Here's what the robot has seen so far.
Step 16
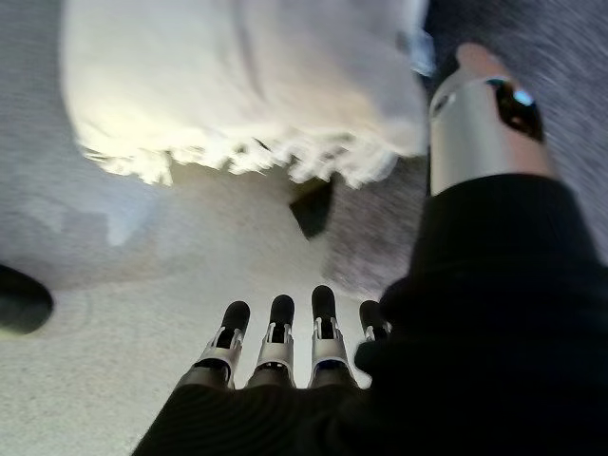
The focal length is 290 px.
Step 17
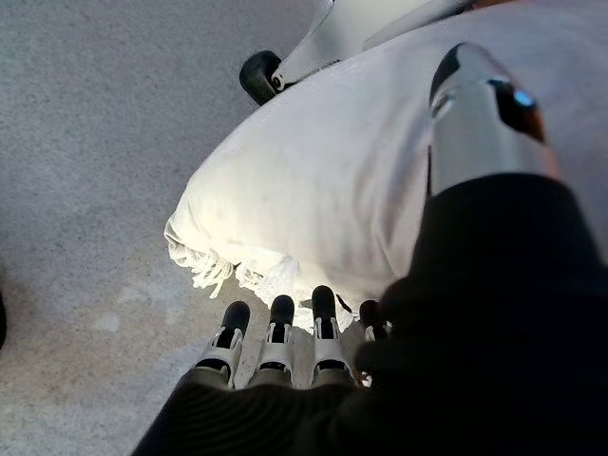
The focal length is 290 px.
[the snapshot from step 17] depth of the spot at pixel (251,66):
384 millimeters.
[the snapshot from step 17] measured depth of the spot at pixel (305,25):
474 millimeters.
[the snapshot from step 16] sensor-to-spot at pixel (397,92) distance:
121 millimeters.
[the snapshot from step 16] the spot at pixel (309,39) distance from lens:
125 millimeters.
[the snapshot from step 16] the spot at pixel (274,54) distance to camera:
137 millimeters.
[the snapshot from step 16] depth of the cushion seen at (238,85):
162 millimeters.
